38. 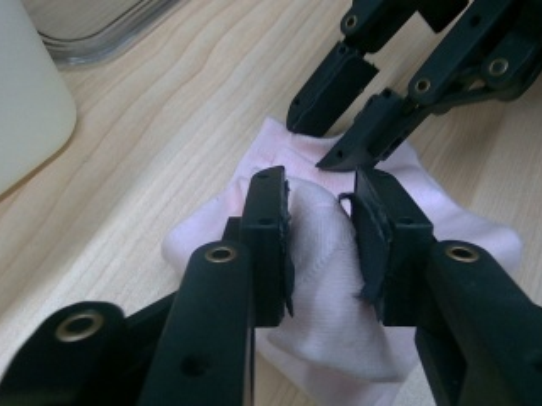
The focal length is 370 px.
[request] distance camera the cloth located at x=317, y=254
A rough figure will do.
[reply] 89 mm
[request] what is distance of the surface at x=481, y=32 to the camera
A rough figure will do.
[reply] 105 mm
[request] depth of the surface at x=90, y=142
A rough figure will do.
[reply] 169 mm
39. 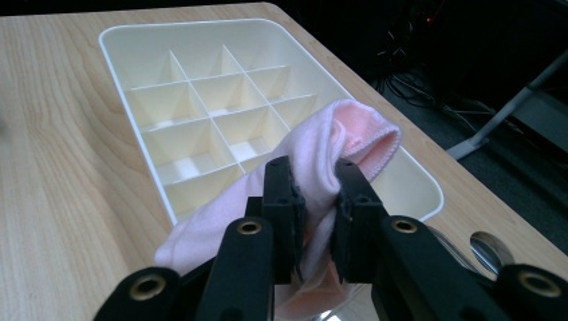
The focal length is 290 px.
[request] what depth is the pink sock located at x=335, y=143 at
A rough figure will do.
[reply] 98 mm
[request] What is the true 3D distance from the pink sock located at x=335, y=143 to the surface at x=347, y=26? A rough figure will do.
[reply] 1289 mm
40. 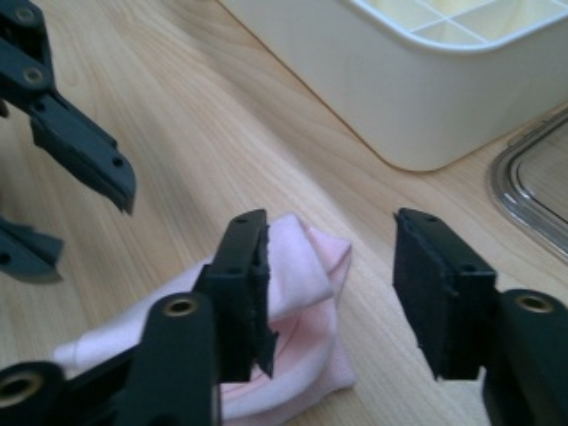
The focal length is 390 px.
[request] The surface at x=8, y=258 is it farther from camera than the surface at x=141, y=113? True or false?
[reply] false
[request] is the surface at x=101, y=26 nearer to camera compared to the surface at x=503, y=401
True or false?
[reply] false
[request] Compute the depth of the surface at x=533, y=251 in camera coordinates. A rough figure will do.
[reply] 173 mm
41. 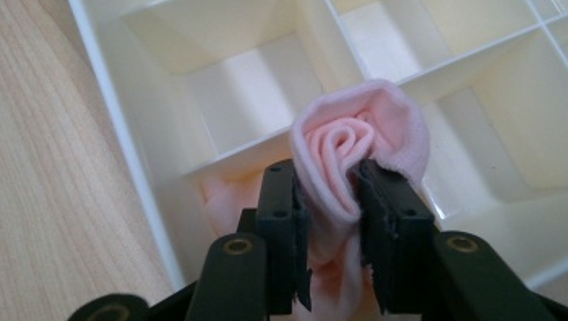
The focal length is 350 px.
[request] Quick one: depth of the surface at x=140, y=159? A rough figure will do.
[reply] 78 mm
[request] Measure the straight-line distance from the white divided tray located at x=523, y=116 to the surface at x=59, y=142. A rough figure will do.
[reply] 197 mm
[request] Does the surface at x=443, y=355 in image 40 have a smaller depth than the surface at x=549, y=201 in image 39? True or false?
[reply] true
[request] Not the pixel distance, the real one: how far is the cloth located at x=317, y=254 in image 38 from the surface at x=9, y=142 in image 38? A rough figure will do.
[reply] 125 mm
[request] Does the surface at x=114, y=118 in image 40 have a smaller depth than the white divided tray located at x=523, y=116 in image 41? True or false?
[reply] false
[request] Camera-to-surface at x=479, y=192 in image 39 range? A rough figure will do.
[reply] 351 mm
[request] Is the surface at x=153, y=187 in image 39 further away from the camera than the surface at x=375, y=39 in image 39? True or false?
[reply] false
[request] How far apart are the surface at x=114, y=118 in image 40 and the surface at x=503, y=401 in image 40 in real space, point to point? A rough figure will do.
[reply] 248 mm
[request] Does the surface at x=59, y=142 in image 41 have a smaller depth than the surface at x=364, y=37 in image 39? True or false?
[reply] true
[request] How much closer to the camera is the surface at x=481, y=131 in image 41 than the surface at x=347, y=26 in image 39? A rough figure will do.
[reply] 1074 mm
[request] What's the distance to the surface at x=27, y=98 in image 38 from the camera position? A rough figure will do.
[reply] 139 mm
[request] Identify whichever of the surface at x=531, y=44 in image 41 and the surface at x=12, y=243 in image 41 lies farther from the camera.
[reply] the surface at x=12, y=243 in image 41
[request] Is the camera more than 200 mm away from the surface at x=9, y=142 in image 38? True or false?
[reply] false
